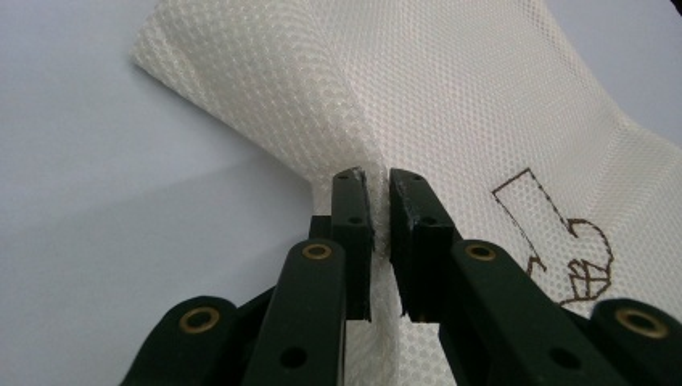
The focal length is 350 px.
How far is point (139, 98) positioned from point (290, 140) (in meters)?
0.066

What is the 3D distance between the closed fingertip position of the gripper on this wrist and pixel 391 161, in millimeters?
65

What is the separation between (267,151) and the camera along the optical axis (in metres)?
0.150

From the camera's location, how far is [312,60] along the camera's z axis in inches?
4.68

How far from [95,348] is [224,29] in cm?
11.6

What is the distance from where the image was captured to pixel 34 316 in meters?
0.103

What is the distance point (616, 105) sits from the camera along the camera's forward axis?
276 millimetres

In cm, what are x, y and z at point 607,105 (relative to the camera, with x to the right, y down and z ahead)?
(20.8, -6.9, 27.1)

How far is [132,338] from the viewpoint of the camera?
4.28 inches

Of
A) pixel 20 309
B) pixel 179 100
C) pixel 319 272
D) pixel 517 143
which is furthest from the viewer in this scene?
pixel 517 143

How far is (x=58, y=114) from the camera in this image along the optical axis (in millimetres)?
125

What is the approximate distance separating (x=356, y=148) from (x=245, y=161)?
54 millimetres

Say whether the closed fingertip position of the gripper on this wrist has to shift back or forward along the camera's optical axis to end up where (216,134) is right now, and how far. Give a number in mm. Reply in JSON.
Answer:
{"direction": "forward", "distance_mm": 32}

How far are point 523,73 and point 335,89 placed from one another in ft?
0.616

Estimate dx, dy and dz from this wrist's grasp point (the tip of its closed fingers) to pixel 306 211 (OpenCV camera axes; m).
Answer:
(-0.024, 0.006, 0.036)

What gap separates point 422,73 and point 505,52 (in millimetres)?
86

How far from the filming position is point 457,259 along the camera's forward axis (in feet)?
0.233

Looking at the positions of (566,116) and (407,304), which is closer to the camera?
(407,304)

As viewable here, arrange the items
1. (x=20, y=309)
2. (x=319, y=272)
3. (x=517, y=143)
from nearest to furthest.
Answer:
(x=319, y=272)
(x=20, y=309)
(x=517, y=143)

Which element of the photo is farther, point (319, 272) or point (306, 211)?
point (306, 211)

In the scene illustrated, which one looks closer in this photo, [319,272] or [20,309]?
[319,272]

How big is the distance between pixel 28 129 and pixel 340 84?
0.357 ft

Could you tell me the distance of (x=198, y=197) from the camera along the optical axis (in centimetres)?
13.2

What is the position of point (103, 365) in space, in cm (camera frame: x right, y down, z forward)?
(-7.1, 5.2, 10.4)

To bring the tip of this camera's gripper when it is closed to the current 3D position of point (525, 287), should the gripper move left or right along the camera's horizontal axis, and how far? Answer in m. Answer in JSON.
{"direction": "right", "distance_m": 0.023}

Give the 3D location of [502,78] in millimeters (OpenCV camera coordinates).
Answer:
(108, -77, 232)

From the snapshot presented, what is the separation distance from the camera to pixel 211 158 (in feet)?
0.459
